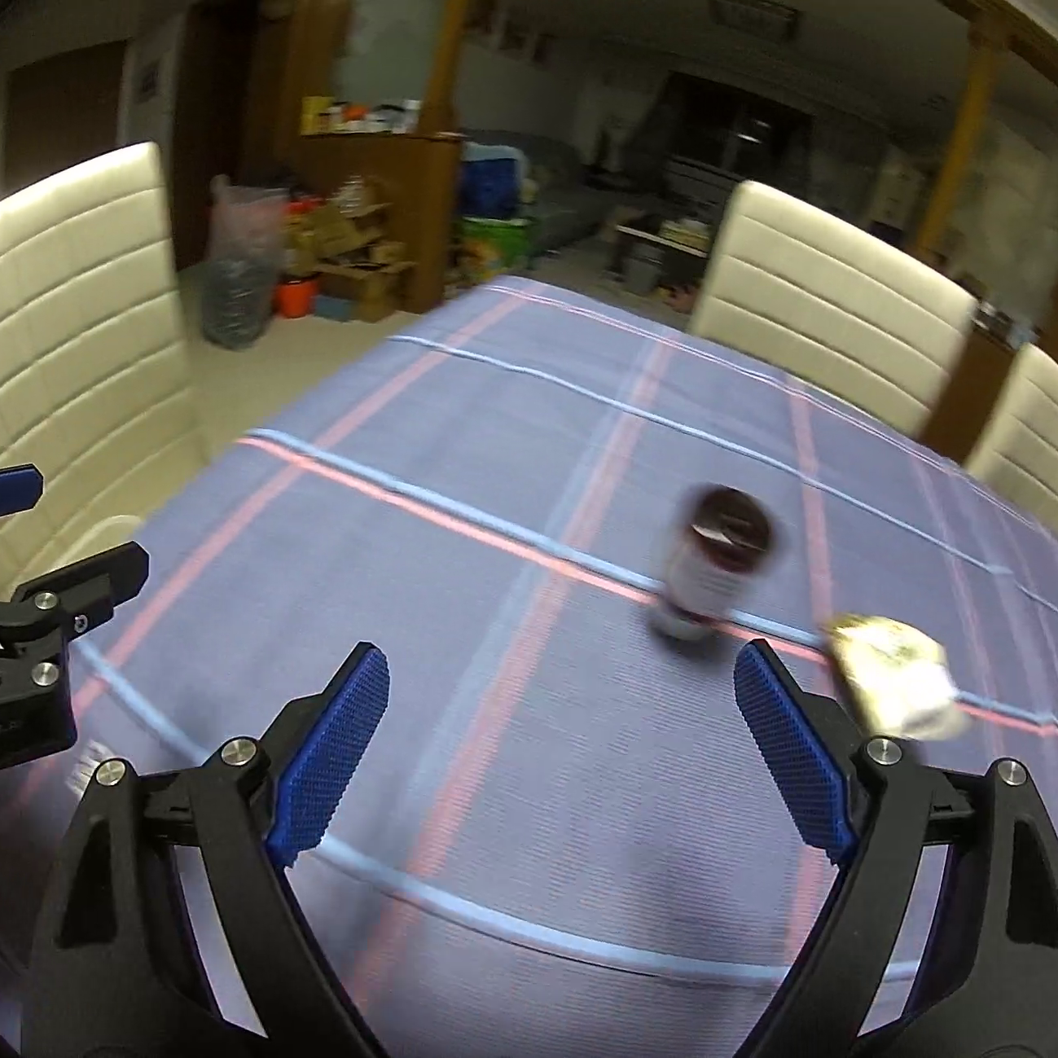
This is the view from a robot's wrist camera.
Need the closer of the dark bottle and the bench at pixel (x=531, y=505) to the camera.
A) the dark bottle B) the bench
A
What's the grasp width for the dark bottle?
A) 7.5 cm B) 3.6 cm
B
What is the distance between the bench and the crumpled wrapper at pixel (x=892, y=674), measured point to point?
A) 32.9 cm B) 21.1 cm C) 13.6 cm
B
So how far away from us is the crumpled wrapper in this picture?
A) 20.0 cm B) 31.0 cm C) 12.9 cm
A
